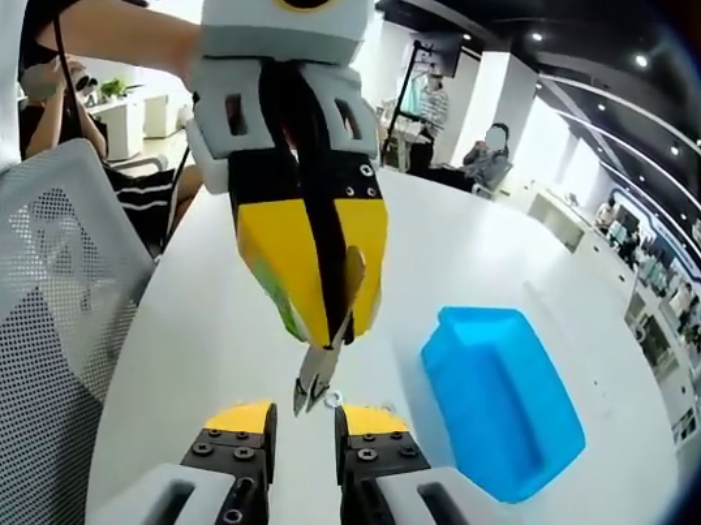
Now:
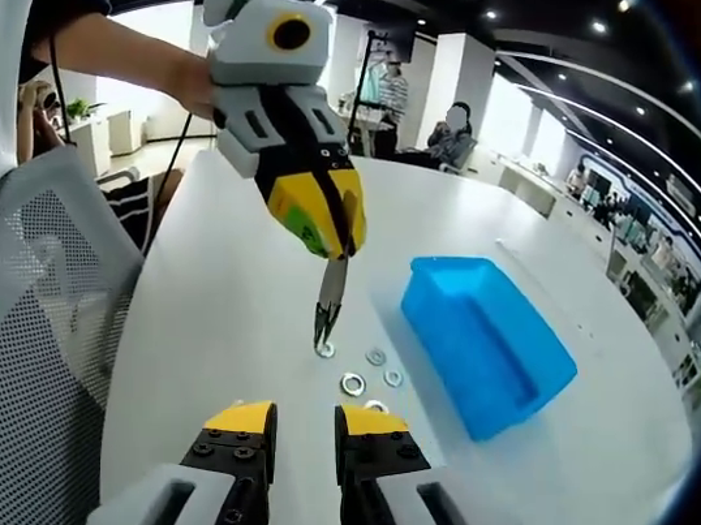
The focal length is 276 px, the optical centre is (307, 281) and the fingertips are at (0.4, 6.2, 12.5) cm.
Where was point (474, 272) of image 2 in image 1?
[501, 324]
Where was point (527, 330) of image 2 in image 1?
[544, 393]
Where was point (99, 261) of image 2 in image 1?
[106, 265]
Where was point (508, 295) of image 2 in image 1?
[530, 349]
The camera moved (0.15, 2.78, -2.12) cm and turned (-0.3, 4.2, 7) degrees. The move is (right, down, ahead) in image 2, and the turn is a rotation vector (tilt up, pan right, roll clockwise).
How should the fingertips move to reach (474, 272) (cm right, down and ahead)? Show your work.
In image 1: (501, 324)
Lens distortion: too large to triangulate
Depth ≈ 26.4 cm
Right of the camera ≈ 18.5 cm
Down from the camera ≈ -0.9 cm
Offset = (right, down, depth) - fingertips = (18.5, -0.9, 26.4) - (0.4, 6.2, 12.5) = (18.1, -7.1, 13.9) cm
Would closing now pinch that exact spot? no
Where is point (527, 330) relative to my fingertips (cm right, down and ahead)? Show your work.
In image 1: (544, 393)
Lens distortion: too large to triangulate
Depth ≈ 20.7 cm
Right of the camera ≈ 21.9 cm
Down from the camera ≈ 4.9 cm
Offset = (right, down, depth) - fingertips = (21.9, 4.9, 20.7) - (0.4, 6.2, 12.5) = (21.5, -1.3, 8.2) cm
Would closing now pinch that exact spot? no
